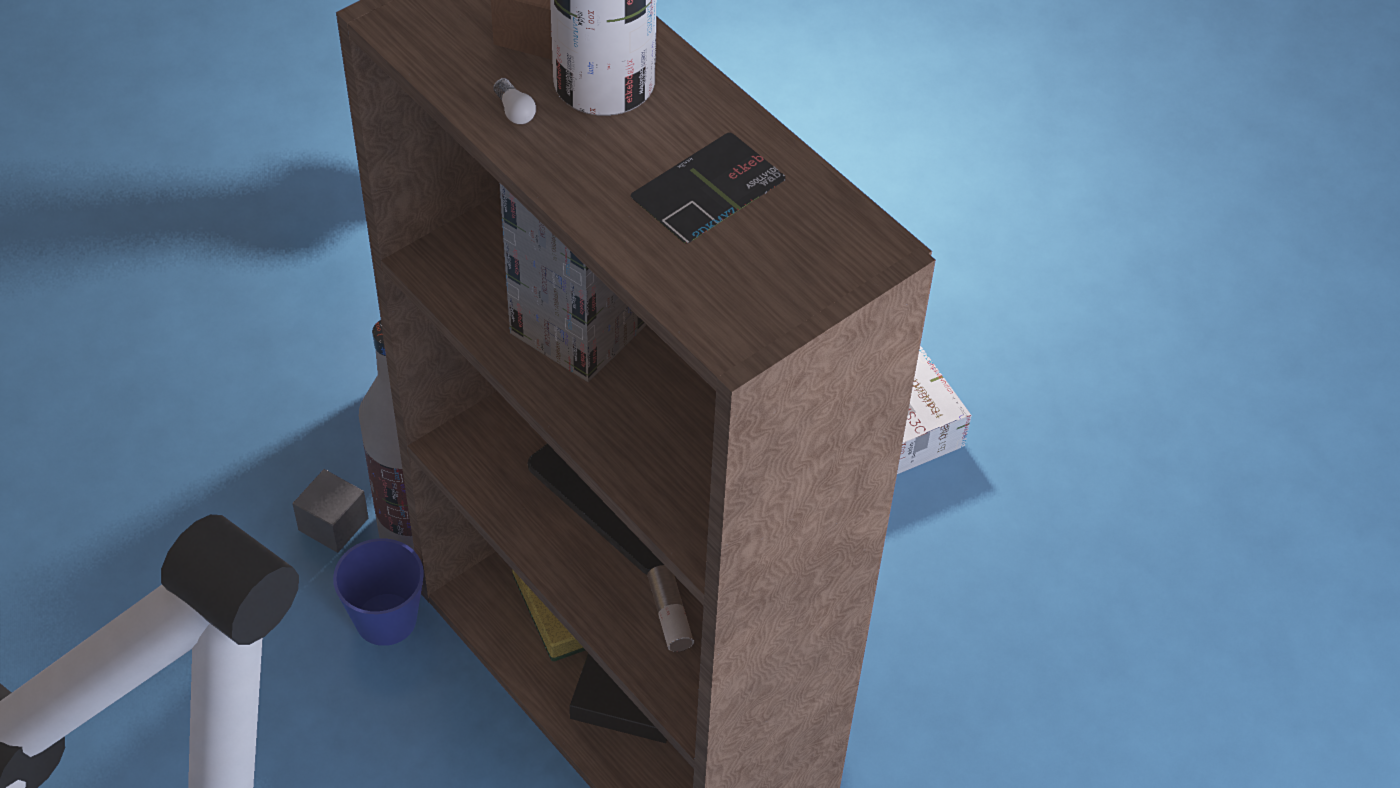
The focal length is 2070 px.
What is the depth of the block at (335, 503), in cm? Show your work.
Actual size ≈ 6.5 cm
Edges: (308, 535), (352, 485)
Apparent size = sqrt((352 - 308)^2 + (535 - 485)^2) = 67 px
Distance from the camera = focal length * actual size / apparent size = 2070 * 6.5 / 67 = 200.8 cm
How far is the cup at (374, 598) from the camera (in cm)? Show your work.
Actual size ≈ 9.5 cm
Edges: (368, 641), (384, 538)
Apparent size = sqrt((384 - 368)^2 + (641 - 538)^2) = 104 px
Distance from the camera = focal length * actual size / apparent size = 2070 * 9.5 / 104 = 189.1 cm
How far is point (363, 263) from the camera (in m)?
2.22
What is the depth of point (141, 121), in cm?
233.5
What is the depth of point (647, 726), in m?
1.85
